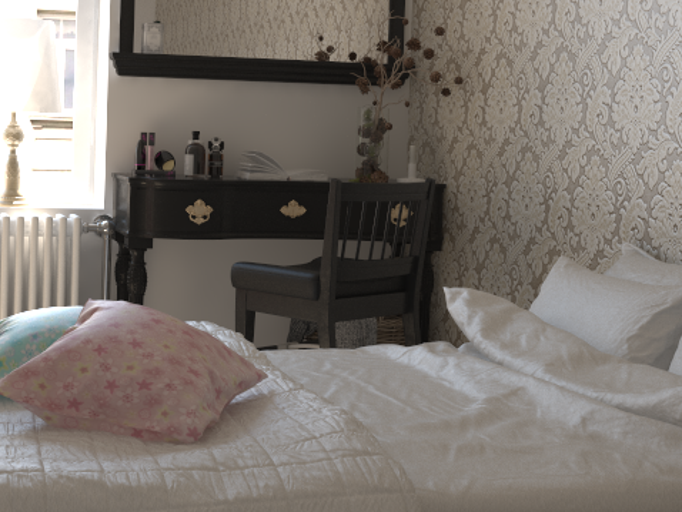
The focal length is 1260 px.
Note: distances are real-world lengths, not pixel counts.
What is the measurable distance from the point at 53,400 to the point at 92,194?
2.68 m

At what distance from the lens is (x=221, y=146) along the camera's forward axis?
14.4 ft

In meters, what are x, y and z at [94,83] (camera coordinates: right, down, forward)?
(-0.91, -0.63, 4.55)

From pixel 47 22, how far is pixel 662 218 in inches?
85.5

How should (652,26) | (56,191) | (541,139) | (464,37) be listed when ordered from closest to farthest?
(652,26)
(541,139)
(464,37)
(56,191)

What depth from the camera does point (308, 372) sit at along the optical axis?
2.69m

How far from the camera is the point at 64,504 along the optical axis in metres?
1.68

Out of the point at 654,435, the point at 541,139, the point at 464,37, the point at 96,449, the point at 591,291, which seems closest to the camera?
the point at 96,449

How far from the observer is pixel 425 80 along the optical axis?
4537 mm

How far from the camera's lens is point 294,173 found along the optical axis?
14.1 feet

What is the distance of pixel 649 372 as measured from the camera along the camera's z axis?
8.06 feet

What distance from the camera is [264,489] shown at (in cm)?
175

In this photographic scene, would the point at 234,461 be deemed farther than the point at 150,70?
No

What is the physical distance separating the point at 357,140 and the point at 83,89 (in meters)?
1.02

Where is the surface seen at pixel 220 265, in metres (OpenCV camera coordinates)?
(-0.43, 0.04, 4.51)

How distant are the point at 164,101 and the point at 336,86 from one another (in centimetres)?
64

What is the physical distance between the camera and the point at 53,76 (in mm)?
4238

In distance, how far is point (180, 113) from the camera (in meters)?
4.40

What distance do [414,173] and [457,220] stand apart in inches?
9.1

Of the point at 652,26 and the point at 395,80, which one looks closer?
the point at 652,26

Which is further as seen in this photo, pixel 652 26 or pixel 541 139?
pixel 541 139

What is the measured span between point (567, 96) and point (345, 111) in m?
1.17

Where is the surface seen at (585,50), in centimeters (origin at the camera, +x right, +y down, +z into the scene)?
(67, -57, 352)
